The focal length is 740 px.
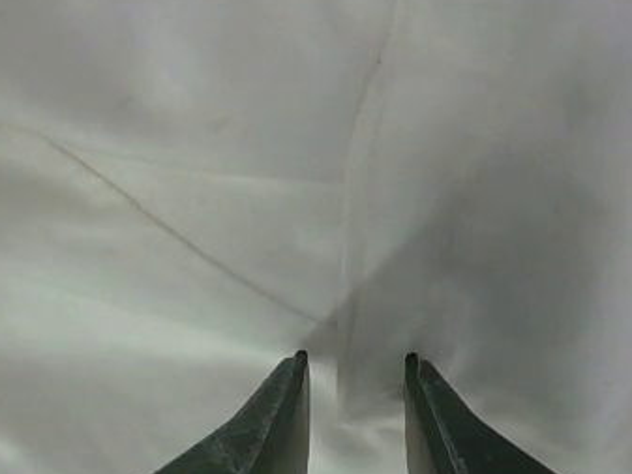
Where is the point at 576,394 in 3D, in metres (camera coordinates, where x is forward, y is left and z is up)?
(0.155, -0.057, -0.034)

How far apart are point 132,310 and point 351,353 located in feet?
0.169

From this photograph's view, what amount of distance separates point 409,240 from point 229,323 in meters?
0.046

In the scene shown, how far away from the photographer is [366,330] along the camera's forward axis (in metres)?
0.158

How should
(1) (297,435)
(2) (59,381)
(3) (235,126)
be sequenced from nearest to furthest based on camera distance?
1. (1) (297,435)
2. (3) (235,126)
3. (2) (59,381)

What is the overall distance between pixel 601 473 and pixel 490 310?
5.0cm

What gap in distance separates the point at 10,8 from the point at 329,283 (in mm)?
82

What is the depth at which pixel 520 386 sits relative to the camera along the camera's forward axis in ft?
0.514

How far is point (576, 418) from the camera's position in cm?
15.7

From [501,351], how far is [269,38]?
0.262 feet

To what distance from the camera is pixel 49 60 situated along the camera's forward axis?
0.148 meters

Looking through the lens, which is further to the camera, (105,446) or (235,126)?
(105,446)

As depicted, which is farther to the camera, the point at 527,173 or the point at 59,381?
the point at 59,381

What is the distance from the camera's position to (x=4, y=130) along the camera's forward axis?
0.158 meters

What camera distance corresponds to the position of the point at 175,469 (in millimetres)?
91

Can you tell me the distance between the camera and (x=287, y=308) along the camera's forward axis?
0.527 ft

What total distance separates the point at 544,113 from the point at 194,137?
0.068 m

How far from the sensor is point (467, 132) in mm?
139

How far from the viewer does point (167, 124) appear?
0.149 metres

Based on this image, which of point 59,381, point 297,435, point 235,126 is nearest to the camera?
point 297,435

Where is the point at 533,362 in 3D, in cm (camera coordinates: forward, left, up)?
(15.4, -4.7, -2.7)

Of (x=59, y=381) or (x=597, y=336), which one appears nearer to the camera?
(x=597, y=336)

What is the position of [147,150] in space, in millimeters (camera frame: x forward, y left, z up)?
(152, 34, 17)
